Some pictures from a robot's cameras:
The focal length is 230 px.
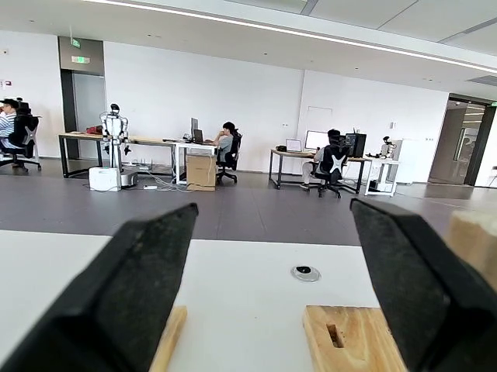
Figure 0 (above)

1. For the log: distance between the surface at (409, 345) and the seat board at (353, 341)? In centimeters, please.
27.3 centimetres
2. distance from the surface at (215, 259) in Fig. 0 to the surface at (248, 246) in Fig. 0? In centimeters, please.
9.4 centimetres
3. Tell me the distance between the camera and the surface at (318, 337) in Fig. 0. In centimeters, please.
28.9 centimetres
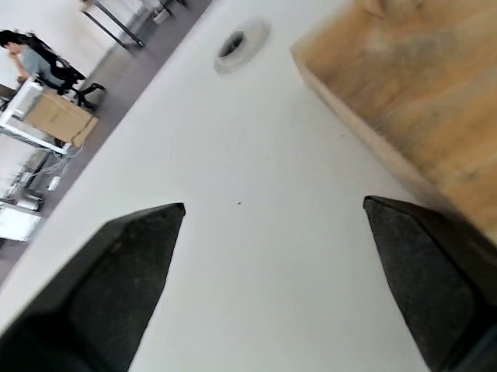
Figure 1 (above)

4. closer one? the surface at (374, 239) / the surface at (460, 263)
the surface at (460, 263)
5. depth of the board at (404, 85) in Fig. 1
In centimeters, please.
10.3 centimetres
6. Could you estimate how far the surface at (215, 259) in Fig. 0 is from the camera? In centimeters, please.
47.8 centimetres
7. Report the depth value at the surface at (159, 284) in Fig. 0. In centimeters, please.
7.0 centimetres
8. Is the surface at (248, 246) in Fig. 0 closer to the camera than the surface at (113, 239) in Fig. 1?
no
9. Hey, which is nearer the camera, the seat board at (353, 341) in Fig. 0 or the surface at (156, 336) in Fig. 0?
the surface at (156, 336) in Fig. 0
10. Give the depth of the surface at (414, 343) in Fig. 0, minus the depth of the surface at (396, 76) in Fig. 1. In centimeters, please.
-4.9 centimetres
